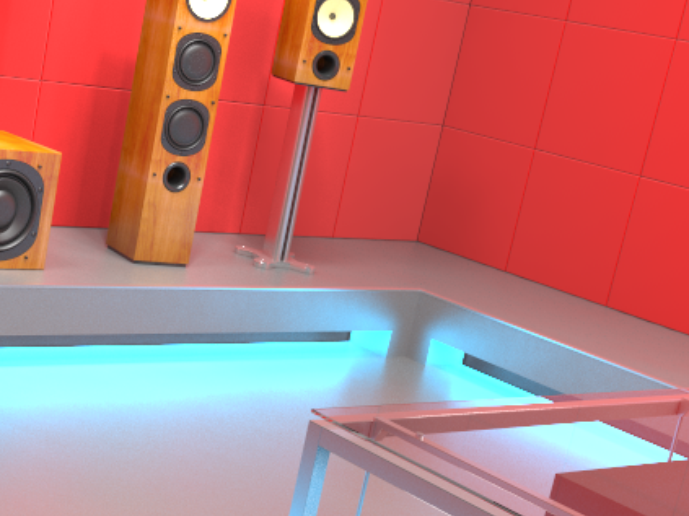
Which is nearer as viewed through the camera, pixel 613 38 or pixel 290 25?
pixel 290 25

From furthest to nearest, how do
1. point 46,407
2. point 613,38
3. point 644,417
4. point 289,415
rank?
1. point 613,38
2. point 289,415
3. point 46,407
4. point 644,417

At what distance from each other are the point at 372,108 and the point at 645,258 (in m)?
1.23

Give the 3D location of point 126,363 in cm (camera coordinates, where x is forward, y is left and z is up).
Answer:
(441, 67, -32)

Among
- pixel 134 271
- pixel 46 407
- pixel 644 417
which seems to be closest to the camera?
pixel 644 417

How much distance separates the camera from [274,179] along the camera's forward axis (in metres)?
5.68

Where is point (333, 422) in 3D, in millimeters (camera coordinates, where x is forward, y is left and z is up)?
(1785, 14, -203)

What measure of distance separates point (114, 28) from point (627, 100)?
6.35 ft

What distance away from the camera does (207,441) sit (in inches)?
150

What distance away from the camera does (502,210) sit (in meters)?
6.00

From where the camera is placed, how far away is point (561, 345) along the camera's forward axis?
4.78m

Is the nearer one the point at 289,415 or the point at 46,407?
the point at 46,407

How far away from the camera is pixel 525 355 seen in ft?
16.0

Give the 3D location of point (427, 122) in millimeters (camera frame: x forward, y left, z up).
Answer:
(6177, -337, 558)

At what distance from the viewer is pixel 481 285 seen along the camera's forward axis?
5558mm

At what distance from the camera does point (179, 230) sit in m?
4.73

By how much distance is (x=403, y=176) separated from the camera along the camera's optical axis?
6.17 m

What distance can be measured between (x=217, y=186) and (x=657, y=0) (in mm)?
1727

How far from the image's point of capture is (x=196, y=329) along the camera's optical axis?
455 centimetres

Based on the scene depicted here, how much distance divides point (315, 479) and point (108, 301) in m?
2.56

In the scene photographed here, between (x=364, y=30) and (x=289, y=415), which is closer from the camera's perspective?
(x=289, y=415)

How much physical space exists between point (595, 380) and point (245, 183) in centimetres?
162

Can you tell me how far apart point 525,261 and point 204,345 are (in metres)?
1.63
